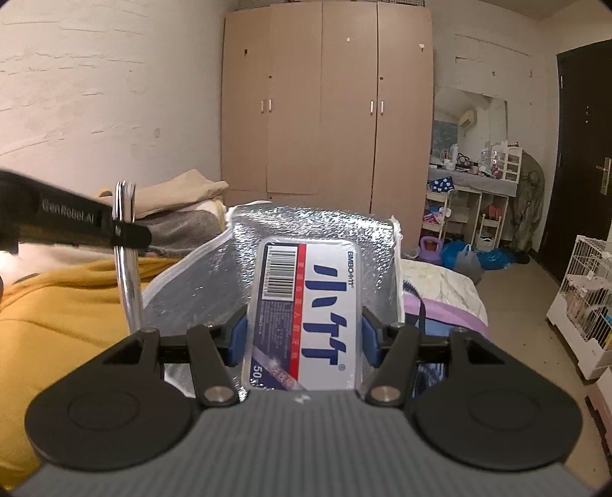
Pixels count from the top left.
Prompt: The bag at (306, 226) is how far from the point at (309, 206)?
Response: Approximately 5.8 ft.

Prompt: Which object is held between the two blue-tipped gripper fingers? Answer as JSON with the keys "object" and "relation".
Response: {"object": "white, red and dark blue packet", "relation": "between the gripper fingers"}

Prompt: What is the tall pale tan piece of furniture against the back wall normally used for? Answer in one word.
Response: Storage

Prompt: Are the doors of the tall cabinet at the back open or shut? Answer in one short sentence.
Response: The cabinet doors are shut.

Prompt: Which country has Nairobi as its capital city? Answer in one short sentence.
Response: Nairobi is the capital of Kenya.

